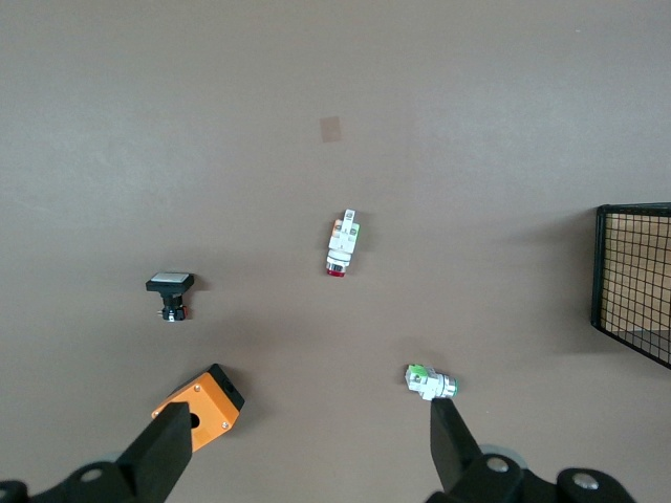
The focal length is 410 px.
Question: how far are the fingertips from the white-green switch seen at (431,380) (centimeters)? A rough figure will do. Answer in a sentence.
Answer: The white-green switch seen at (431,380) lies roughly 38 centimeters from the fingertips.

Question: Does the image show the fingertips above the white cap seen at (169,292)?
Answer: No.

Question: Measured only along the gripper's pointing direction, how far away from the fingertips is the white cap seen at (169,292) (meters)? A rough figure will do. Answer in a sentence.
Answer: The fingertips would draw level with the white cap seen at (169,292) after a forward move of 0.34 meters.

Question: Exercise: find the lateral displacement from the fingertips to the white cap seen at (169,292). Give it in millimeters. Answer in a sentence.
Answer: The sideways correction needed to align the end effector with the white cap seen at (169,292) is 200 millimeters left.

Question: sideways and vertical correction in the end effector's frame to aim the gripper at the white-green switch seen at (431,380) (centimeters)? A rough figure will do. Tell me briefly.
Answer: Go 13 centimeters right and 12 centimeters down.

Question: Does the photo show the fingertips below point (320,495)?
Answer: No.

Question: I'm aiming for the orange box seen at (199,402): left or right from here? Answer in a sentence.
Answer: Relative to the end effector, the orange box seen at (199,402) falls on the left.

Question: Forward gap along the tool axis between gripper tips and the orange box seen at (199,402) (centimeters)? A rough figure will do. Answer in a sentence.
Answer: Depth-wise, along the approach, the orange box seen at (199,402) lies in front of the fingers by 31 centimeters.

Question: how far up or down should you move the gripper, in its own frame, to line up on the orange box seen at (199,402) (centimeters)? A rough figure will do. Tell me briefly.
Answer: Go 14 centimeters down.

